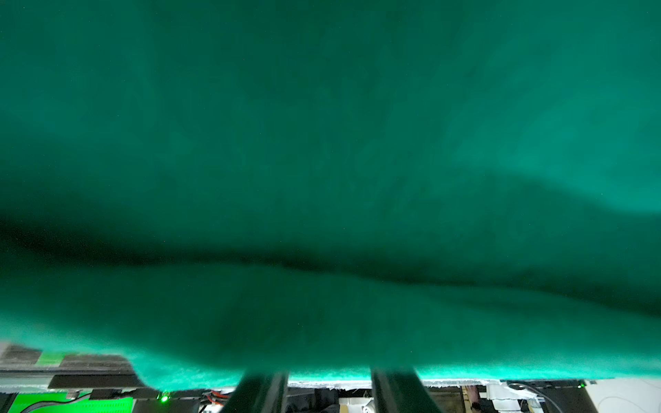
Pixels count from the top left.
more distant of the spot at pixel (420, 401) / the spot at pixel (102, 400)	the spot at pixel (102, 400)
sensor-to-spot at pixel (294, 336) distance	0.081 m
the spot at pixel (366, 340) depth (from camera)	0.084 m
